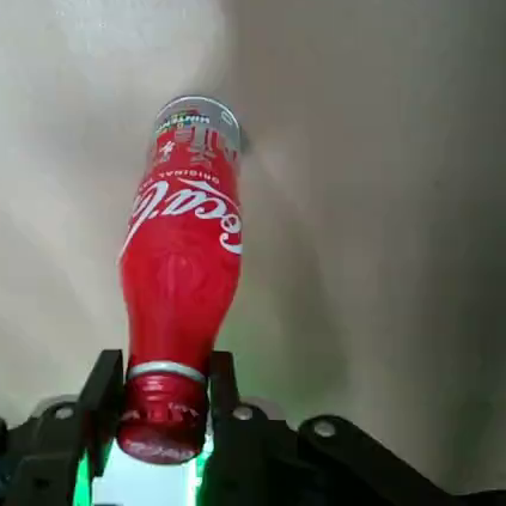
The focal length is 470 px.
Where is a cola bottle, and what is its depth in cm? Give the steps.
Pixel: (181, 254)
Edge pixels: (120, 267), (233, 292)
Apparent size = √((233 − 120)² + (292 − 267)²) = 116 px
Actual size ≈ 4.3 cm
Depth = focal length × actual size / apparent size = 470 × 4.3 / 116 = 17.4 cm
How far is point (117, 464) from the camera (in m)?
0.445
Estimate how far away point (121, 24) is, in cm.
23.9
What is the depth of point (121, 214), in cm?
32.1
